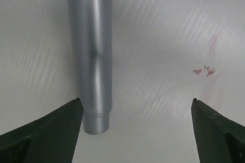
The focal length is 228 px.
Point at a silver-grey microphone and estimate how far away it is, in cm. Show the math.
Position in the image: (89, 33)
Edge pixels: (71, 34), (111, 34)
Apparent span = 111 - 71 = 40 px
Real span ≈ 3.2 cm
Depth = focal length × real span / apparent span = 228 × 3.2 / 40 = 18.2 cm
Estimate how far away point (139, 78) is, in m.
0.226
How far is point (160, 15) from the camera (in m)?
0.211
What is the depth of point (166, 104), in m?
0.243
